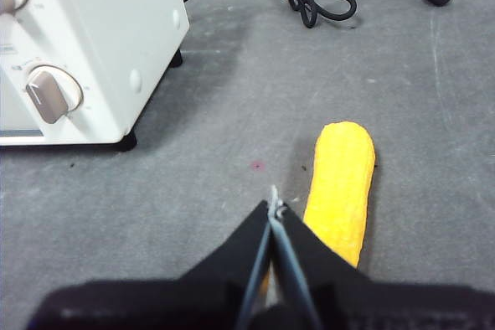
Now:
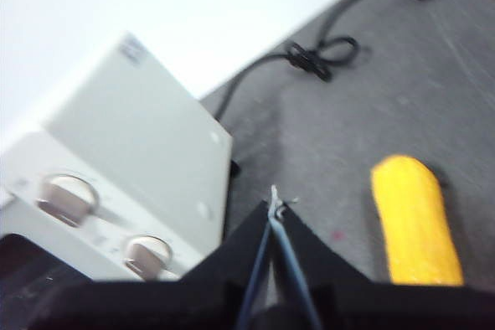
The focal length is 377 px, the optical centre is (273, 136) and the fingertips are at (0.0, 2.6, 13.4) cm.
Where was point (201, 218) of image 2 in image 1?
[129, 86]
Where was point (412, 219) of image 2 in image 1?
[344, 179]
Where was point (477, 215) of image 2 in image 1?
[392, 202]
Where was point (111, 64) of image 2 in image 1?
out of view
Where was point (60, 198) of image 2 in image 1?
out of view
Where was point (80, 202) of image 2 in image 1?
out of view
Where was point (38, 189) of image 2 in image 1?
out of view
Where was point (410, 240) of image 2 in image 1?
[335, 196]
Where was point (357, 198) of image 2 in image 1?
[291, 142]
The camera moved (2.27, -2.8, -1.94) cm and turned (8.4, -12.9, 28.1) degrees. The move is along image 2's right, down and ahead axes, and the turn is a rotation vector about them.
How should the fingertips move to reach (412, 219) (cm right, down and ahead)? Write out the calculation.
Match in image 1: (344, 179)
Lens distortion: small
Without the rotation = (344, 179) rotated by (-8.4, 12.9, -28.1) degrees = (464, 175)
Disparity in x = 464 - 412 = 52 px
Pixels from centre = 464 - 273 = 191 px
Depth = (focal length × move right - pixels from centre × move ahead) / disparity = (377 × 2.27 - 191 × (-1.94)) / 52 = (855.79 - (-370.54)) / 52 = 1226.33 / 52 = 23.6 cm
Right of the camera = (x - centre x) × depth / focal length = (412 - 273) × 23.6 / 377 = 8.7 cm
Down from the camera = (y - centre y) × depth / focal length = (219 - 136) × 23.6 / 377 = 5.2 cm
Offset = (right, down, depth) - fingertips = (8.7, 5.2, 23.6) - (0.0, 2.6, 13.4) = (8.7, 2.6, 10.2) cm
Would the fingertips close on that exact spot? no
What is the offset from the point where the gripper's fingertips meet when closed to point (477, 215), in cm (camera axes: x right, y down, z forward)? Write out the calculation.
Match in image 1: (392, 202)
Lens distortion: small
Without the rotation = (392, 202) rotated by (-8.4, 12.9, -28.1) degrees = (531, 173)
Disparity in x = 531 - 477 = 54 px
Pixels from centre = 531 - 273 = 258 px
Depth = (focal length × move right - pixels from centre × move ahead) / disparity = (377 × 2.27 - 258 × (-1.94)) / 54 = (855.79 - (-500.52)) / 54 = 1356.31 / 54 = 25.1 cm
Right of the camera = (x - centre x) × depth / focal length = (477 - 273) × 25.1 / 377 = 13.6 cm
Down from the camera = (y - centre y) × depth / focal length = (215 - 136) × 25.1 / 377 = 5.3 cm
Offset = (right, down, depth) - fingertips = (13.6, 5.3, 25.1) - (0.0, 2.6, 13.4) = (13.6, 2.7, 11.7) cm
Would the fingertips close on that exact spot? no
